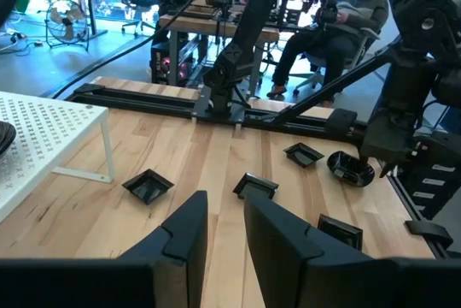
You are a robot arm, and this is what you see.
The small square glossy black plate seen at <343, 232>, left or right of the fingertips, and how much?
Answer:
0.199m to the right
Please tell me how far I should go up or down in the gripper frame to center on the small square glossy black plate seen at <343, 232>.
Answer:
0.190m down
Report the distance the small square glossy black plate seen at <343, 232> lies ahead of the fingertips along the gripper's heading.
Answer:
Roughly 0.251m
